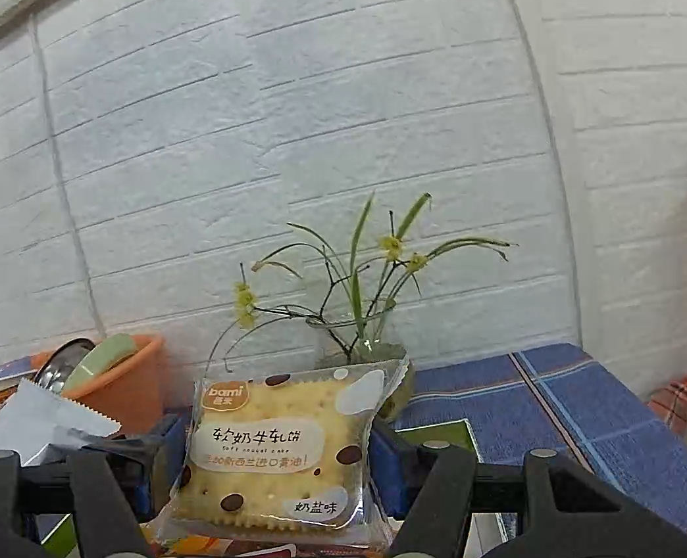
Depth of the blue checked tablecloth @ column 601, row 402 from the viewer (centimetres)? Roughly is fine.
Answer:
The depth is 42 cm.
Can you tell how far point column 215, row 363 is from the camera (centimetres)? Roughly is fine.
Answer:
Point column 215, row 363 sits about 64 cm away.
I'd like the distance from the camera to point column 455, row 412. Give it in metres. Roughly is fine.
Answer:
About 0.48 m from the camera.
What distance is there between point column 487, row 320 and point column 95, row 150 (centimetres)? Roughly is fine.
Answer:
That's roughly 57 cm.
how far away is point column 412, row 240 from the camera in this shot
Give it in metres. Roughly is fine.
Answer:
About 0.59 m from the camera.
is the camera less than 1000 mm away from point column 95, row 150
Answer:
yes
